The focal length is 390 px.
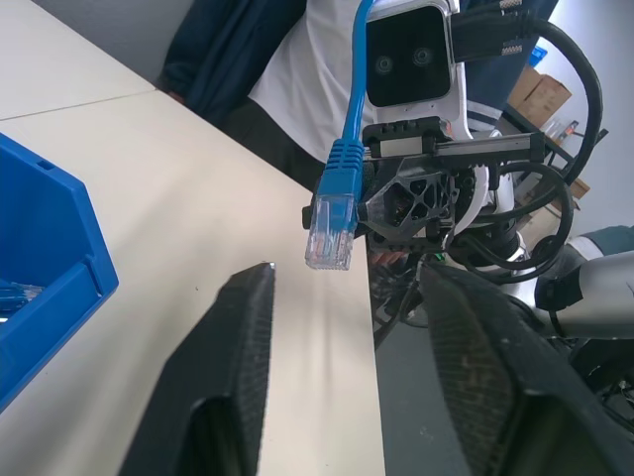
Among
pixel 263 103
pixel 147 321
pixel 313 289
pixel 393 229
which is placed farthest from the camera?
pixel 263 103

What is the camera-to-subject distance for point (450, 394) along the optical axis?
3.18 inches

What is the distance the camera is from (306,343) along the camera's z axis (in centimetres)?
35.3

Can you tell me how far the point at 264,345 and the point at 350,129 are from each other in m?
0.09

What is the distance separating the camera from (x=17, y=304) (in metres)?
0.20

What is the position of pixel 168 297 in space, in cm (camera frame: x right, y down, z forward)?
(-11.1, 4.3, 29.4)

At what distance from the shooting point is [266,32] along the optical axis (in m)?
0.82

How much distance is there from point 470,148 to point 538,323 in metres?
0.25

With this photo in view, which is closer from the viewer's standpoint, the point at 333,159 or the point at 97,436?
the point at 333,159

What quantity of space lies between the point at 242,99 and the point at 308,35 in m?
0.20

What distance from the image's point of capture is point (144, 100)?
0.57m

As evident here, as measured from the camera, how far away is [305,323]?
375 mm

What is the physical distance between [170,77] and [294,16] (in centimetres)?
29.8

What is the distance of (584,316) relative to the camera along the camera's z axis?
31.8 centimetres

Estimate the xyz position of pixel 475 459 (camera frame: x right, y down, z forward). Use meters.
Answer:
(0.029, 0.040, 0.071)

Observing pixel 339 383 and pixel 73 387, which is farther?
pixel 339 383

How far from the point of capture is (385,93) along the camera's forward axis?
0.18 metres

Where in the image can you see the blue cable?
(350, 109)
